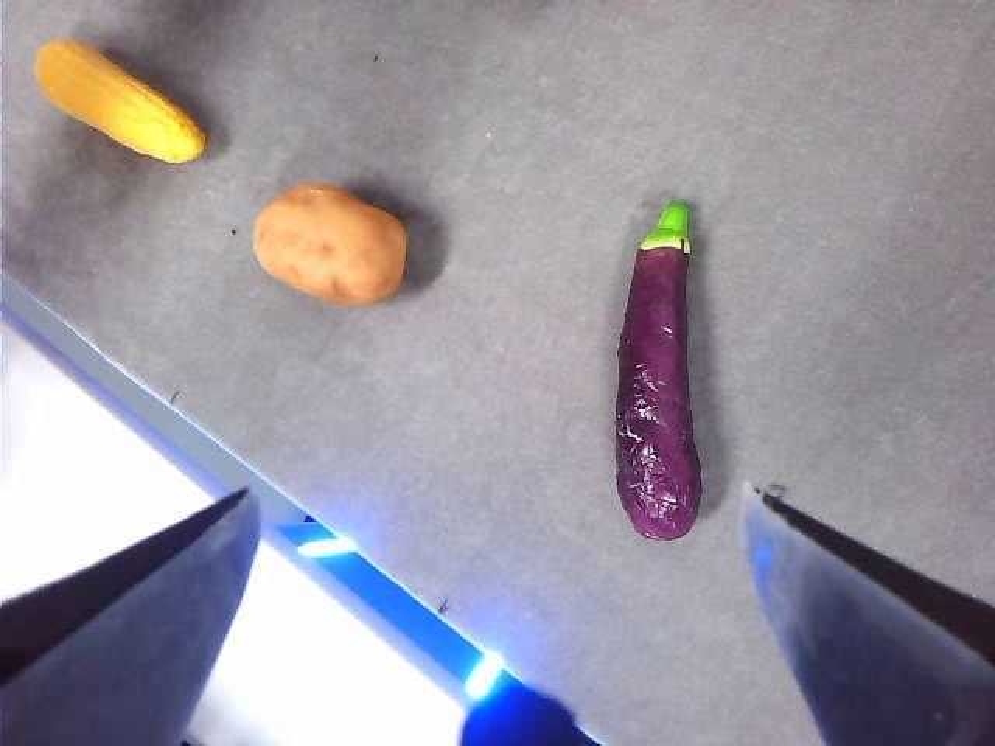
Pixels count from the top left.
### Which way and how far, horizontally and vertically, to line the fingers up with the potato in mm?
94 millimeters to the left, 0 millimeters up.

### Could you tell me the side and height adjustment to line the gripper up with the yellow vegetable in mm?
239 millimeters to the left, 70 millimeters up.

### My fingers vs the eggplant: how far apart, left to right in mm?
74 millimeters to the right.

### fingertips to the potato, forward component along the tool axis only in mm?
About 252 millimeters.

